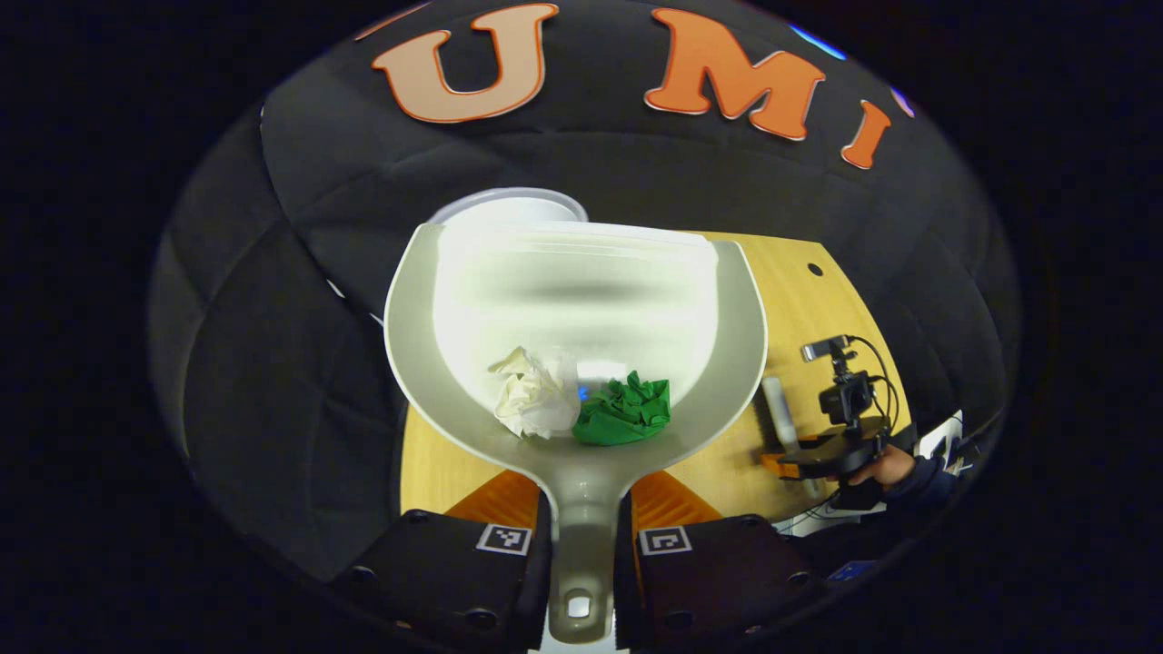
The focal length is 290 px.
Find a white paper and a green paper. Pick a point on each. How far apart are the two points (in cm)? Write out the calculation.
White paper: at (539, 405), depth ≈ 14.2 cm
Green paper: at (623, 416), depth ≈ 14.2 cm
Gap in the image plane ≈ 4.4 cm
Depth gap = 14.2 - 14.2 = 0.0 cm
Distance = sqrt(gap in the image plane^2 + depth gap^2) = sqrt(4.4^2 + 0.0^2) = 4.4 cm
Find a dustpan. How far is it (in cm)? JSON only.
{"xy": [623, 296], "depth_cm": 16.3}
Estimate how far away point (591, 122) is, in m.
0.389
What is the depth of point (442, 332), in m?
0.150
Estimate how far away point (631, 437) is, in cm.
13.3
